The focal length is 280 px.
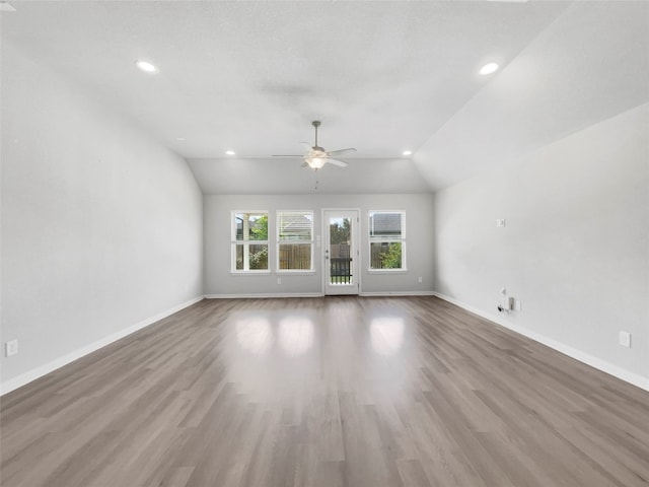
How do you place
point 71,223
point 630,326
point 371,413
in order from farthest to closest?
1. point 71,223
2. point 630,326
3. point 371,413

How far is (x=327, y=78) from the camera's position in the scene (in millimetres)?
2834

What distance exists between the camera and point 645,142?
237cm

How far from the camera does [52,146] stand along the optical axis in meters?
2.77

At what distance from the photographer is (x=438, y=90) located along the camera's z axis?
312 cm

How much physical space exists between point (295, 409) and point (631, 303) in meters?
3.04

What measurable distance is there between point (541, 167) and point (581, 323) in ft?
6.06

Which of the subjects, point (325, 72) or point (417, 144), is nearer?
point (325, 72)

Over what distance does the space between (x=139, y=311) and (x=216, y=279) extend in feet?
8.14

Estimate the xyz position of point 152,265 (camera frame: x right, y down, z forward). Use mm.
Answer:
(-2688, 341, 4410)

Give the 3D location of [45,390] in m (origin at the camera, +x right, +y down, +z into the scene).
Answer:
(-2.34, 1.23, 2.37)

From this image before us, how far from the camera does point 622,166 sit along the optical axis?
2.55m

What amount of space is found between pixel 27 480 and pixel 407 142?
5.29m

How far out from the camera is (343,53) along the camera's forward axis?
2461mm

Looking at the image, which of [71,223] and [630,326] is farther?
[71,223]

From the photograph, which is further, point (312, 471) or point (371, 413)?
point (371, 413)

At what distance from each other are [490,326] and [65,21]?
5656 mm

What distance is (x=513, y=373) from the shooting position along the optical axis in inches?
103

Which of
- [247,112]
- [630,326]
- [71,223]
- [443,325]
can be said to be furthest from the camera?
[443,325]

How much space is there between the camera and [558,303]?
3246mm

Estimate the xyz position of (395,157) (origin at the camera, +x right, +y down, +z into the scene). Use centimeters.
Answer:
(143, -172, 566)

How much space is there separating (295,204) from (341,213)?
3.66 ft

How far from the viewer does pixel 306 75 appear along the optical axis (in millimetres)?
2789
